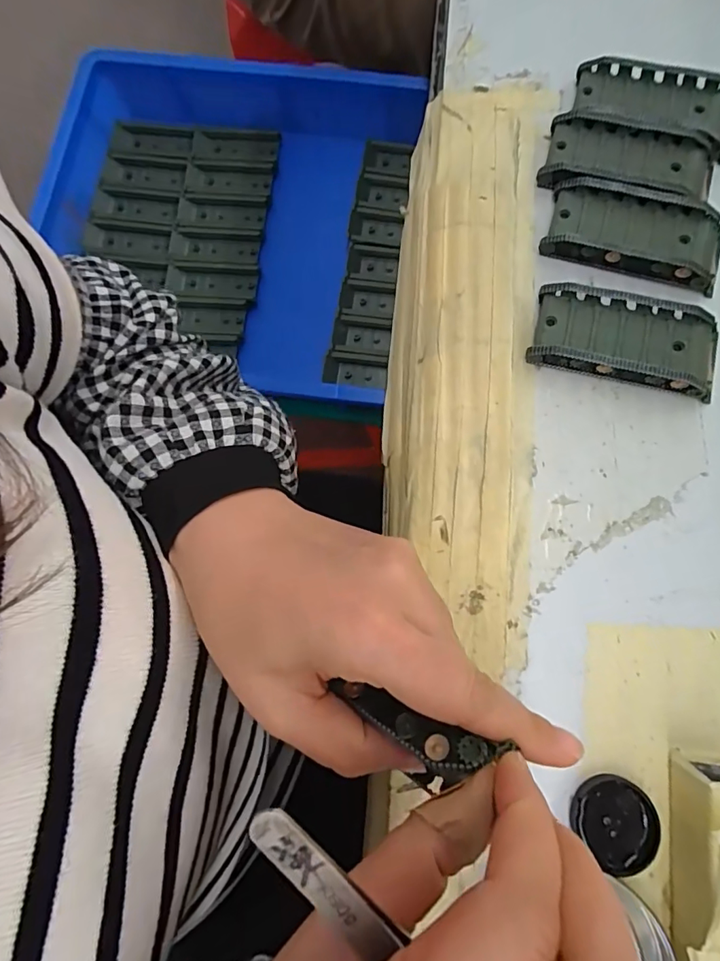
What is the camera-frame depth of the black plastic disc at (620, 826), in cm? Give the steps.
Edge pixels: (584, 780), (648, 866)
Real size parallel to the image plane ≈ 4.6 cm
Size in pixels = √((648 − 584)² + (866 − 780)²) = 107 px
Focal length ≈ 480 px
Distance from the camera = focal length × real size ÷ size in pixels = 480 × 4.6 ÷ 107 = 20.6 cm
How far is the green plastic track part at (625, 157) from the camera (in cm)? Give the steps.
Edge pixels: (548, 150), (712, 174)
Real size parallel to the image plane ≈ 9.7 cm
Size in pixels = √((712 − 548)² + (174 − 150)²) = 166 px
Distance from the camera = focal length × real size ÷ size in pixels = 480 × 9.7 ÷ 166 = 28.0 cm
